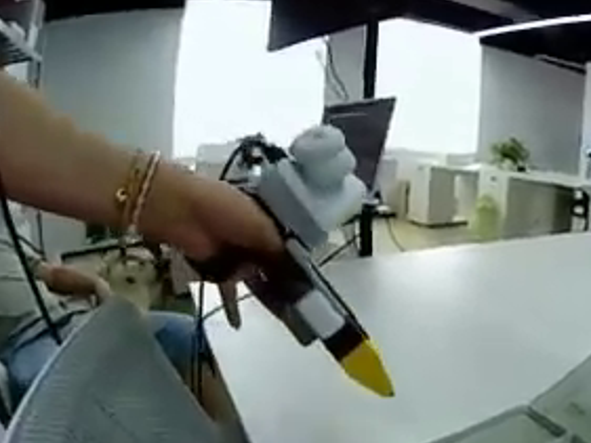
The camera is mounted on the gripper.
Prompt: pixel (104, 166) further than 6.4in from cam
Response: Yep

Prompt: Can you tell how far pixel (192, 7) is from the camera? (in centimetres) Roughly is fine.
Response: It's roughly 446cm from the lens.

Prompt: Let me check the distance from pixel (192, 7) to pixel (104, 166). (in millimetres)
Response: approx 4904mm

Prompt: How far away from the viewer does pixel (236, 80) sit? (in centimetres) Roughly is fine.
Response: Approximately 468cm.

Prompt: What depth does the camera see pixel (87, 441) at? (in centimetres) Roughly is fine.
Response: Around 20cm.

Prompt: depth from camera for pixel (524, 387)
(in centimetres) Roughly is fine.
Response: Depth: 40cm.

